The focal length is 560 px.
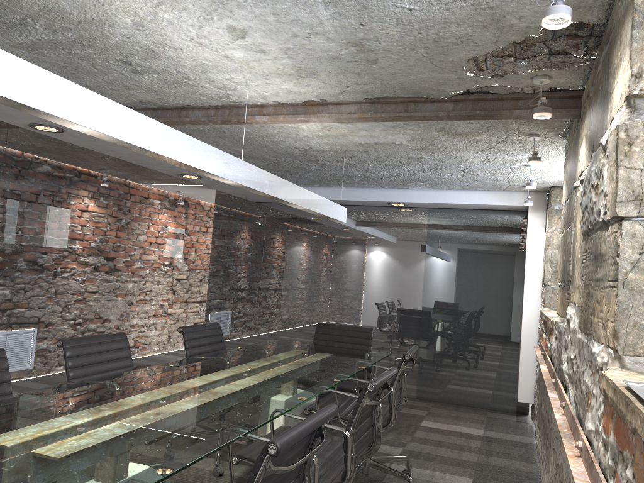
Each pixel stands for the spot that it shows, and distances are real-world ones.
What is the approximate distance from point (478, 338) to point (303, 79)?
387 cm

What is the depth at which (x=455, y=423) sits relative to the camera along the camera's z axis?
4.94 metres

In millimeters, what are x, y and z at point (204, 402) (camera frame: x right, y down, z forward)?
(-462, 630, 2187)

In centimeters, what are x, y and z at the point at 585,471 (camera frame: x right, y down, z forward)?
(69, 60, 145)

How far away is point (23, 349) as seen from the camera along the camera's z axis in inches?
168

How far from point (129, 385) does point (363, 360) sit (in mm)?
1605

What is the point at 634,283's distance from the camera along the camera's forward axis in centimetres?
136

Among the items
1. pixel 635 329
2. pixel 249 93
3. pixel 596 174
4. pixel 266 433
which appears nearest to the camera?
pixel 635 329

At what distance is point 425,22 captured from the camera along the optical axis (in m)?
1.96

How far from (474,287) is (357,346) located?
188cm

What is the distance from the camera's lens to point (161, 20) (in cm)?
210

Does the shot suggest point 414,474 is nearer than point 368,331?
Yes

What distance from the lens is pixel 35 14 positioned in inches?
84.1

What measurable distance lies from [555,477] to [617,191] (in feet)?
5.98

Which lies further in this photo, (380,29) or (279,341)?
(279,341)

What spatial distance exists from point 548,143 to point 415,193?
7.23ft

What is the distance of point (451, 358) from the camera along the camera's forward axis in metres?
5.74

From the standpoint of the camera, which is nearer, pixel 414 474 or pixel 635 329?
pixel 635 329

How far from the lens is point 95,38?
2.33 meters

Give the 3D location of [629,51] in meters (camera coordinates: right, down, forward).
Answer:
(0.76, -0.47, 1.38)

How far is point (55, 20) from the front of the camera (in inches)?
85.6

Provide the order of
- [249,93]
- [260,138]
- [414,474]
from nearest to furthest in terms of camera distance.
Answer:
[249,93]
[414,474]
[260,138]

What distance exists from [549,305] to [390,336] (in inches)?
69.2
